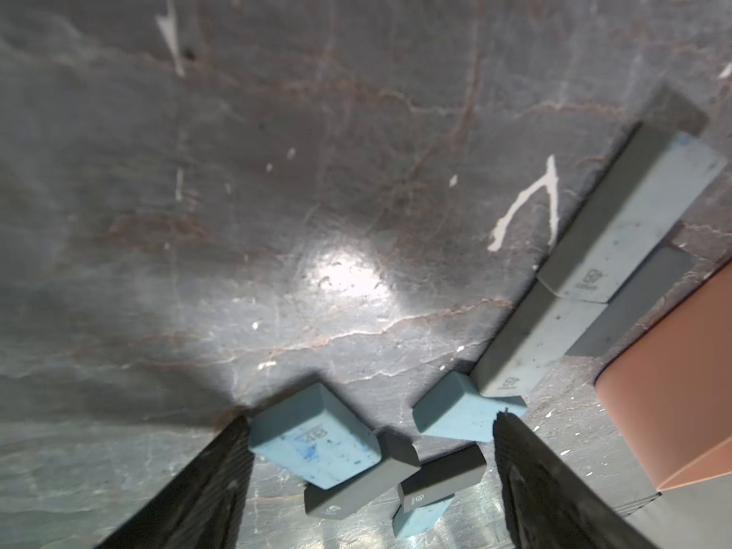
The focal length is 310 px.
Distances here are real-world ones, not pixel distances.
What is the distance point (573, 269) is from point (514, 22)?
5.9 centimetres

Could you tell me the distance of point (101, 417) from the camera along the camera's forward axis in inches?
3.14

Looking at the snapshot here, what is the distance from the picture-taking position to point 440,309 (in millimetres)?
90

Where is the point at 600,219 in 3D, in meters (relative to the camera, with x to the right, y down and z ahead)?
(0.060, -0.013, 0.077)

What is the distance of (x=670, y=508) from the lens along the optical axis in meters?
0.588

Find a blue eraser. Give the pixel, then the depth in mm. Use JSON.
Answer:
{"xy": [312, 437], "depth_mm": 94}

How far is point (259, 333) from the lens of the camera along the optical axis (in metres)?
0.077

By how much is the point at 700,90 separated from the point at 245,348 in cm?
12.4

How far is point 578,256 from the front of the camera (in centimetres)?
8.1

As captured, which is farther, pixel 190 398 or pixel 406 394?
pixel 406 394

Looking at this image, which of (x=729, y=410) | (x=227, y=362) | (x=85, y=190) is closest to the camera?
(x=85, y=190)

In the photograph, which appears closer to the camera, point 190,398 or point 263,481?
point 190,398

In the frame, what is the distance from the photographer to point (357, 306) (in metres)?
0.080

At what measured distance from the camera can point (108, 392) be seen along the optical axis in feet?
0.248

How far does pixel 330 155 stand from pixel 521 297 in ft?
0.248

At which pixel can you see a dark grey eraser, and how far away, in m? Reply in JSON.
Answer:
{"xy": [355, 494], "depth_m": 0.130}

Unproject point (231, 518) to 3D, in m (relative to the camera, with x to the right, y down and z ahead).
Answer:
(-0.036, 0.062, 0.087)

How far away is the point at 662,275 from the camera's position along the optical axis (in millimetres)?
96

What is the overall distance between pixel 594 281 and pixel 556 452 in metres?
0.183
